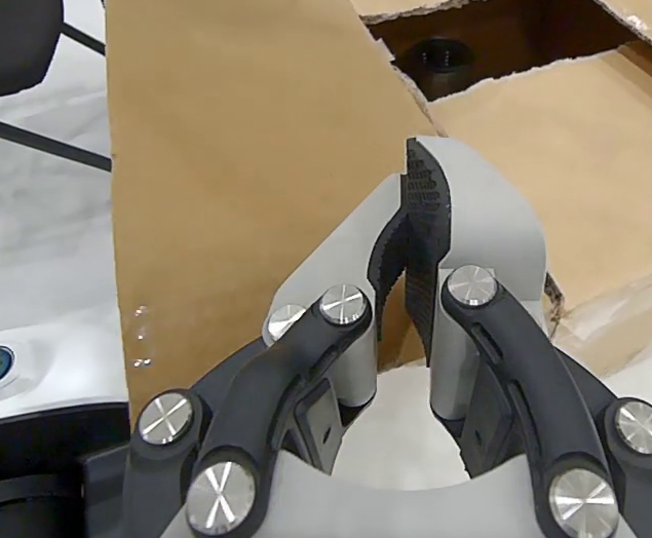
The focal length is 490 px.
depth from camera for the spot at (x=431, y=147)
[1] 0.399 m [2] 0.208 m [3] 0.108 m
3
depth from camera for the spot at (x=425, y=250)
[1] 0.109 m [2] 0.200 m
1
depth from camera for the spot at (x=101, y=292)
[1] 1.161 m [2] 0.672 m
1
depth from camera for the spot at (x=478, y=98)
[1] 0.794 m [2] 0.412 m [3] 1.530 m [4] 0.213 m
4
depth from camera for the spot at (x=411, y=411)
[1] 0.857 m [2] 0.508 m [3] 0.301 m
3
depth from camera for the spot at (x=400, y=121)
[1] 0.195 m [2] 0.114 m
1
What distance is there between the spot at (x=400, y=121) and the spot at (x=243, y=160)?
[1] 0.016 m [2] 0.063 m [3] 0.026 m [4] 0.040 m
2
